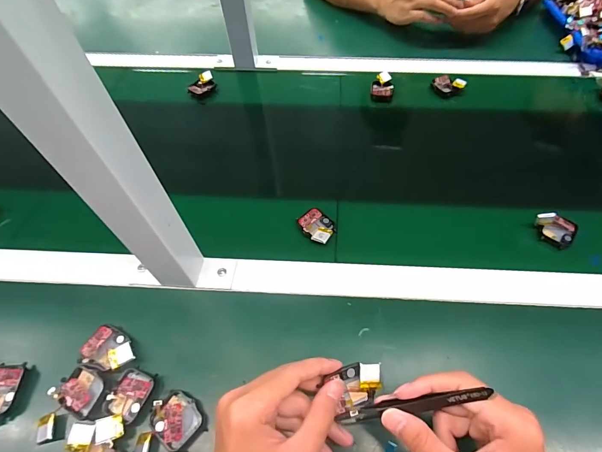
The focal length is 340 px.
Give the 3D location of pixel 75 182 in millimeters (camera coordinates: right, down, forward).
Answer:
(-162, -31, 257)

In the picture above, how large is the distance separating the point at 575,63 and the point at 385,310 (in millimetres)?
612

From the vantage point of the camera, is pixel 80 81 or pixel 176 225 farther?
pixel 176 225

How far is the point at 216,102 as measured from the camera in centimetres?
61.5

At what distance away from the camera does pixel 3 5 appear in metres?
0.162

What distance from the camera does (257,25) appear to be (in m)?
0.764

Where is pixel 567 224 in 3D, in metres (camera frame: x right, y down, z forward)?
(0.333, -0.001, 0.408)

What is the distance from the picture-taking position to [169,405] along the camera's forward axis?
311 millimetres

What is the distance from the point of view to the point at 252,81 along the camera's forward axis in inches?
26.30

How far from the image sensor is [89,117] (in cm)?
21.8

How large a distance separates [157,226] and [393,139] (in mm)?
1010

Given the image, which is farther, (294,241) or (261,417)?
(294,241)

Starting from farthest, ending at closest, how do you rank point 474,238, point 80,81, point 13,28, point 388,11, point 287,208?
1. point 474,238
2. point 388,11
3. point 287,208
4. point 80,81
5. point 13,28

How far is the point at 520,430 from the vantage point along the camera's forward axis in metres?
0.219

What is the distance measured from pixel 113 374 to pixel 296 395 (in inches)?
7.16

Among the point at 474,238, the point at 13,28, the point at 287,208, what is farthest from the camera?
the point at 474,238

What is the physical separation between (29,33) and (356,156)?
106.8 cm

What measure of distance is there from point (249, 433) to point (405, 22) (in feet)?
2.339

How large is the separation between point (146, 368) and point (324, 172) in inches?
36.75

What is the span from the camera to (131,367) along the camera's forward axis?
0.344m

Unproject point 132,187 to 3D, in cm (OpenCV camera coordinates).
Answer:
(-12.7, -2.9, 26.8)

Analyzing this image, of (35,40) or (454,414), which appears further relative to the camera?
(454,414)

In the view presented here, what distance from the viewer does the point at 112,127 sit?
0.240 metres
